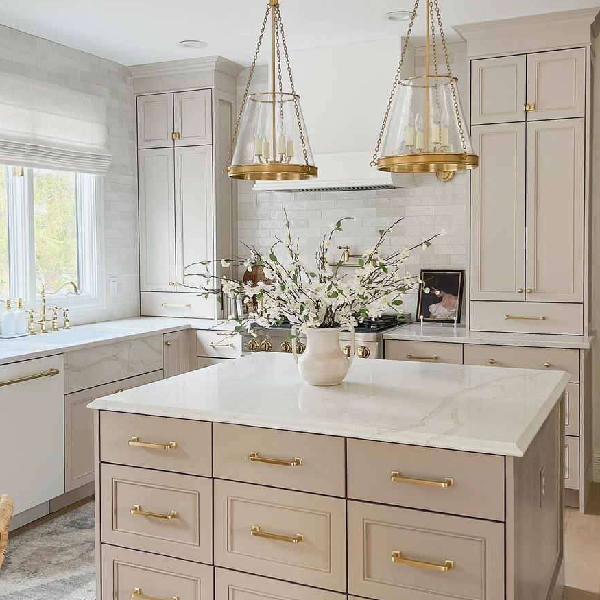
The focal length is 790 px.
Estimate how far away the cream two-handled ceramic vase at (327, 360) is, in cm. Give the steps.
Edges: (294, 353), (353, 353)
Physical size ≈ 20.7 cm
Size in pixels = 353 − 294 = 59 px
Depth = focal length × physical size ÷ size in pixels = 790 × 20.7 ÷ 59 = 277.2 cm
